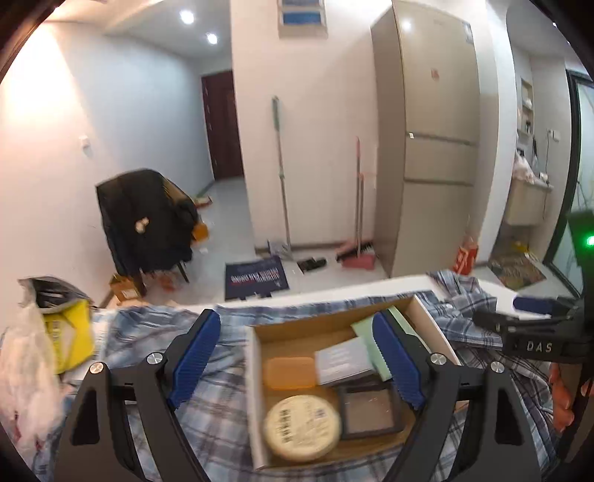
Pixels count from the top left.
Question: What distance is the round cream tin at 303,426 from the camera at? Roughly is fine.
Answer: Somewhere near 16cm.

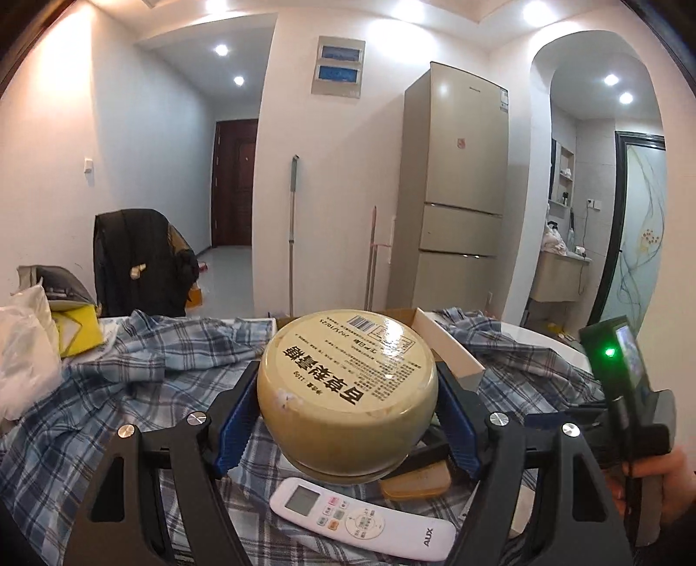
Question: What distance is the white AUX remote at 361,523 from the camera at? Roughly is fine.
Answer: Somewhere near 14cm.

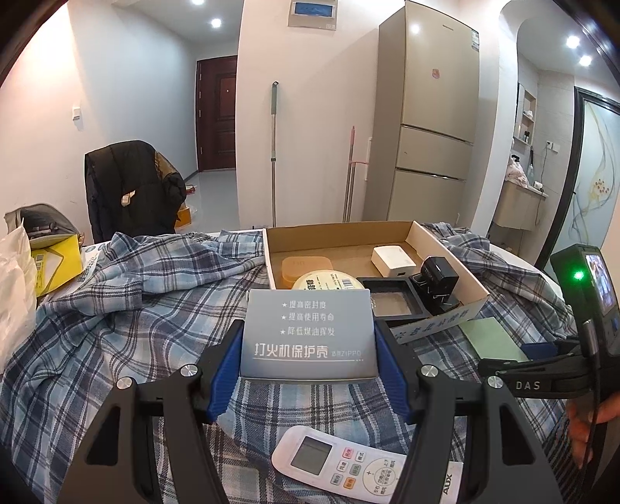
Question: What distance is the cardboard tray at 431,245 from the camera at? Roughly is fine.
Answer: Somewhere near 32cm.

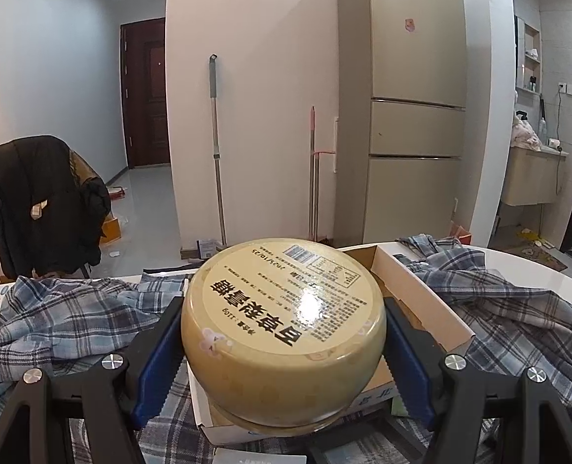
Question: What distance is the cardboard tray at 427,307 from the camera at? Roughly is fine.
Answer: Somewhere near 29cm.

